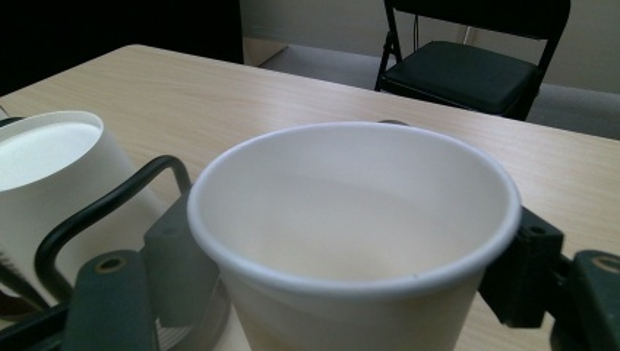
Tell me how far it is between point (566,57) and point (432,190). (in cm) Straight line: 161.0 cm.
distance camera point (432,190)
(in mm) 96 mm, roughly.
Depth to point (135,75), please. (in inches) Somewhere near 20.0 in.
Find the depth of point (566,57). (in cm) 126.4 cm.
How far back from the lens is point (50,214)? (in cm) About 11.6 cm.
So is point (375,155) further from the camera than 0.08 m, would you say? yes
